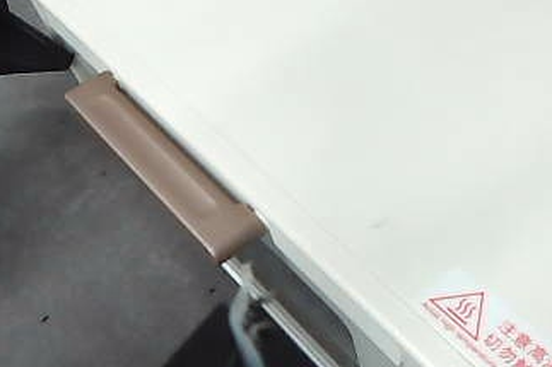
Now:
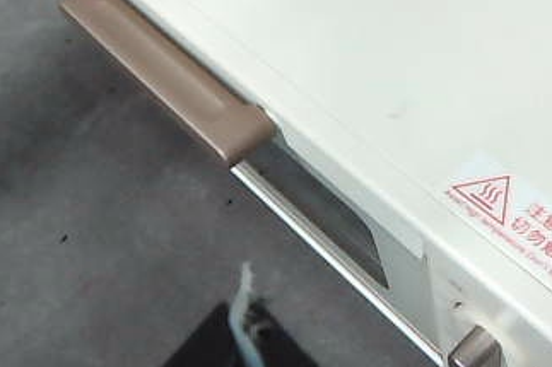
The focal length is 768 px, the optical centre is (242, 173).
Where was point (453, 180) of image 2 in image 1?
[430, 292]
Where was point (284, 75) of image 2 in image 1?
[274, 181]
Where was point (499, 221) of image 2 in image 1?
[473, 336]
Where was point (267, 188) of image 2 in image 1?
[250, 281]
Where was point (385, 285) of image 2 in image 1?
out of view
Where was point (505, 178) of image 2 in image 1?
[479, 294]
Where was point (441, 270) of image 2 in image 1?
out of view
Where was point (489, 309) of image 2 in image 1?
out of view
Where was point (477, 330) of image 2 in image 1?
out of view
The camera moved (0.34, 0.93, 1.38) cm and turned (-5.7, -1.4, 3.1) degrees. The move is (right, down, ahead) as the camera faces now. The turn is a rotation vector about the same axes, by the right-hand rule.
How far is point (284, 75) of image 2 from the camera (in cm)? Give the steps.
Same point in image 1: (274, 181)
Lens distortion: small
With the camera's turn undone = (274, 181) rotated by (5.7, 1.4, -3.1) degrees = (291, 102)
Disparity in y = 102 - 75 = 27 px
Pixels from centre = 102 - 173 = -71 px
Depth = (focal length · move down - pixels from centre · move ahead) / disparity = (768 · 0.93 - (-71) · 1.38) / 27 = (714.24 - (-97.98)) / 27 = 812.22 / 27 = 30.1 cm
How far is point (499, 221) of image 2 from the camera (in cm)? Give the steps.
Same point in image 1: (473, 336)
Lens distortion: small
With the camera's turn undone = (473, 336) rotated by (5.7, 1.4, -3.1) degrees = (496, 245)
Disparity in y = 245 - 221 = 24 px
Pixels from centre = 245 - 173 = 72 px
Depth = (focal length · move down - pixels from centre · move ahead) / disparity = (768 · 0.93 - 72 · 1.38) / 24 = (714.24 - 99.36) / 24 = 614.88 / 24 = 25.6 cm
